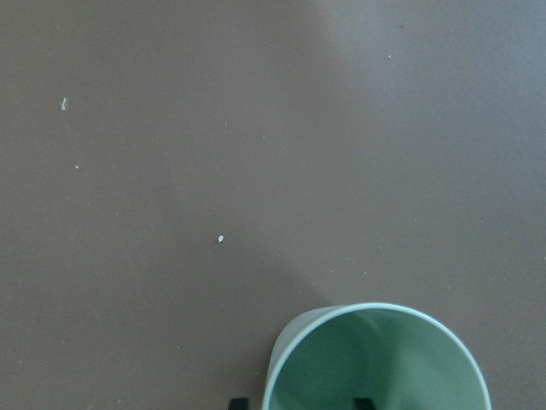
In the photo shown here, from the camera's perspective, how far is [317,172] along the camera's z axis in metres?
0.217

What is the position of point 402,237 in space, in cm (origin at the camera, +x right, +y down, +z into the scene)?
(7.0, 1.7, 21.6)

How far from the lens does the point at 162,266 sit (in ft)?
0.662

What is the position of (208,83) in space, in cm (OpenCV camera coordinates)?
(-3.6, -6.9, 21.9)

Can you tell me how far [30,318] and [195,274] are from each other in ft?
0.267

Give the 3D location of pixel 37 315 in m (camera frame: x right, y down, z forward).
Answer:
(-0.115, 0.053, 0.192)

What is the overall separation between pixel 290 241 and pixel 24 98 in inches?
6.27

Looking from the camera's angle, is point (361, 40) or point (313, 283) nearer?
point (313, 283)

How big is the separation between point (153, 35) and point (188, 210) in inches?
3.96

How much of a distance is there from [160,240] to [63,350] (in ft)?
0.227

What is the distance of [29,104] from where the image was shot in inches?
8.19

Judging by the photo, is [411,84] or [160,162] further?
[411,84]

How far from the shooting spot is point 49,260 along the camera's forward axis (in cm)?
19.7

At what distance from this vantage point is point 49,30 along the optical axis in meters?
0.215

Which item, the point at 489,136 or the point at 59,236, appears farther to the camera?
the point at 489,136

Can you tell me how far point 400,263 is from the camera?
0.214 meters

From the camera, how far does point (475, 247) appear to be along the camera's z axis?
0.720ft

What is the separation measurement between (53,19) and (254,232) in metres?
0.161

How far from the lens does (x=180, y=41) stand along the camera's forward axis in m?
0.222

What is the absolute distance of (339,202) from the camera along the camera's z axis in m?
0.216
